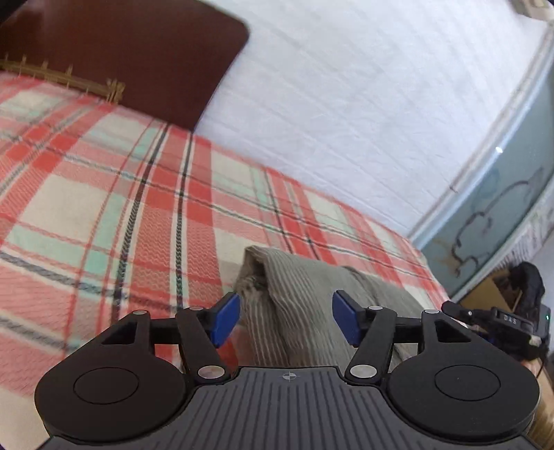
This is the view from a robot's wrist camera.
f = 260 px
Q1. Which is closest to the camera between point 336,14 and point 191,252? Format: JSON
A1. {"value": "point 191,252"}

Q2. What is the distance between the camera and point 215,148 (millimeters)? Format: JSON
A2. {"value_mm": 432}

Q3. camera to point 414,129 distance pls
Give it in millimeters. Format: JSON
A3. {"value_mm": 583}

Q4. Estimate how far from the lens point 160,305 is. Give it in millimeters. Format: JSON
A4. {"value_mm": 166}

